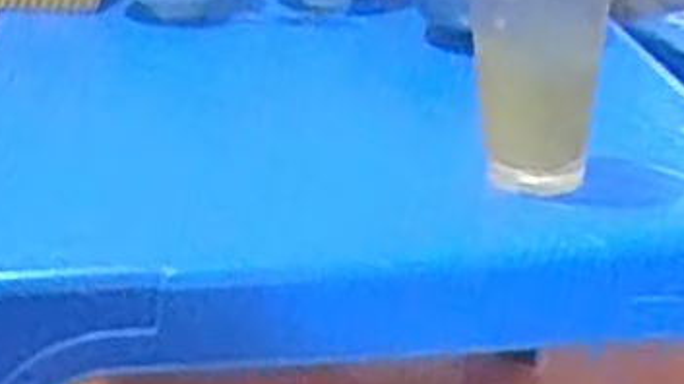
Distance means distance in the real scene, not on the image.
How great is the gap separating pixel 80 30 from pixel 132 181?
0.136m

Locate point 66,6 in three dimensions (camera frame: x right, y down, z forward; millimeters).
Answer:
(-228, -153, 1169)

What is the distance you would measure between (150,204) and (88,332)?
0.417 meters

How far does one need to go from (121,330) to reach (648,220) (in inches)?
11.33

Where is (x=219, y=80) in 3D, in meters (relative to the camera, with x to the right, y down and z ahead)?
(-0.101, -0.092, 1.172)

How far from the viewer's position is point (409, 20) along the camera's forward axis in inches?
43.24

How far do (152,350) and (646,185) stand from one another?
29.4 centimetres

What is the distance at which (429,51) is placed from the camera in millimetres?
1089

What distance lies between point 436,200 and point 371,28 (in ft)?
0.639

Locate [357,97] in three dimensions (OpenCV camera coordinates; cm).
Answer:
(1.2, -7.6, 114.4)

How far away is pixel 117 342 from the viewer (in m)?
0.738

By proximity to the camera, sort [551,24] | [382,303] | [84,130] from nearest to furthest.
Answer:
[382,303], [551,24], [84,130]

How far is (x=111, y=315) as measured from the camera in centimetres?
74.1

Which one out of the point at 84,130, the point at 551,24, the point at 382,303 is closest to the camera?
the point at 382,303

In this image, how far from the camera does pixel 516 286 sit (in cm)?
74.2

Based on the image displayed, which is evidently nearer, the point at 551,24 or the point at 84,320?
the point at 84,320

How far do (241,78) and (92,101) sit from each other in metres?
0.125

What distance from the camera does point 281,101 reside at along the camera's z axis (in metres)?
1.168

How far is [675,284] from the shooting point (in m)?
0.752

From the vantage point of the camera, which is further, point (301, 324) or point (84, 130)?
point (84, 130)

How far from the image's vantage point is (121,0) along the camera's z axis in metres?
1.166

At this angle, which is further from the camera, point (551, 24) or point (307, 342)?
point (551, 24)

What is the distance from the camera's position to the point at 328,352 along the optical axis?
2.384ft
